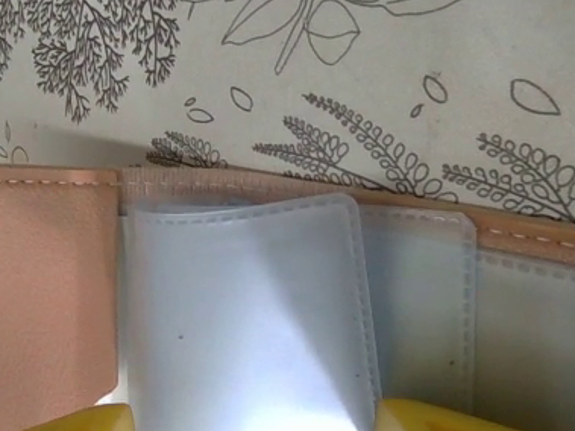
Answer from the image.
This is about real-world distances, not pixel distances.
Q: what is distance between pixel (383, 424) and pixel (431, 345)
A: Approximately 1.4 cm
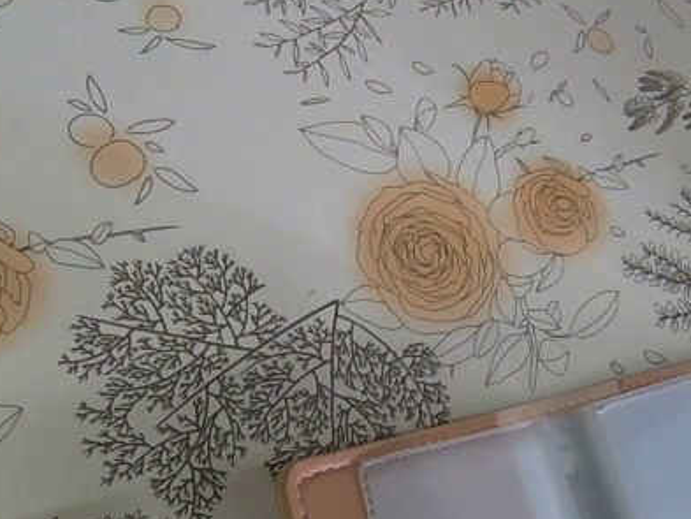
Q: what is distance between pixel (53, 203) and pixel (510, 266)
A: Approximately 11.2 cm
